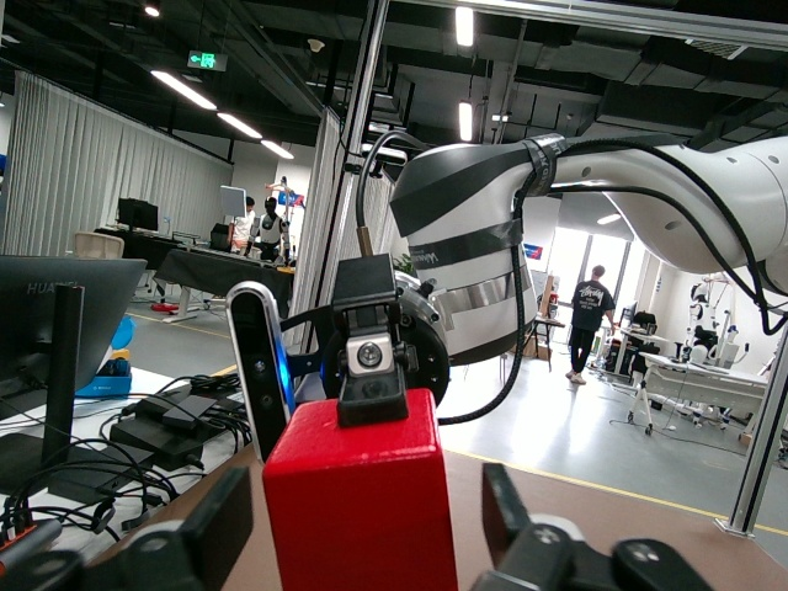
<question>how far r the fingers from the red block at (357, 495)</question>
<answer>Roughly 22 mm.</answer>
